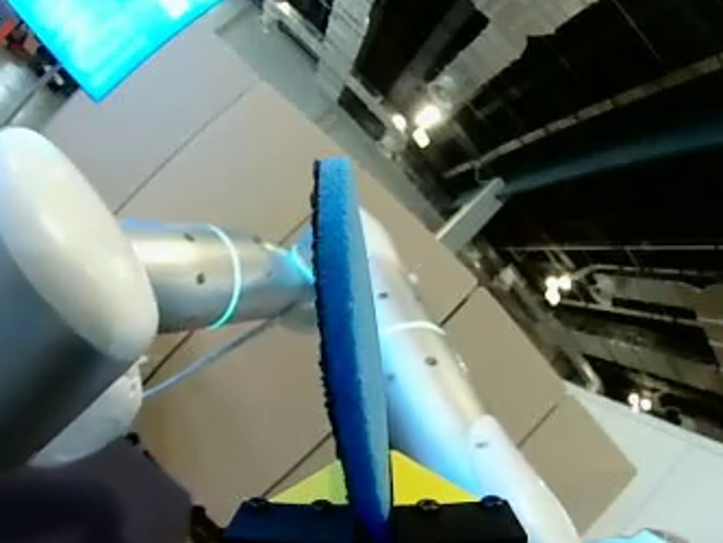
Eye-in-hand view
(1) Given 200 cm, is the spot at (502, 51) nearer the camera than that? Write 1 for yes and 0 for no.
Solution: 0
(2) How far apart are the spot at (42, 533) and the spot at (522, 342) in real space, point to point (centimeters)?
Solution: 211.6
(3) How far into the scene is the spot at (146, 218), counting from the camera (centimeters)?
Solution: 210.1
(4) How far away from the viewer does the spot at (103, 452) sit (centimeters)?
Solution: 77.2
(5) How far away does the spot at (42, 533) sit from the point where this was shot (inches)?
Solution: 18.2
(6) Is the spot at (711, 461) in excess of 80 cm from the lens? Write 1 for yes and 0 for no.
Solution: 1
